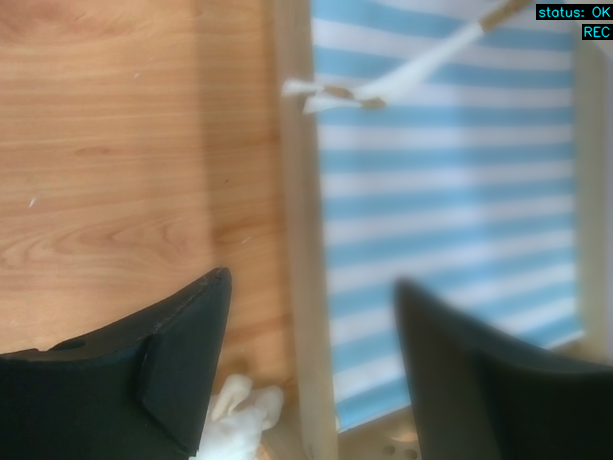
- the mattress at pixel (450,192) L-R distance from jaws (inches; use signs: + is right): 5.2
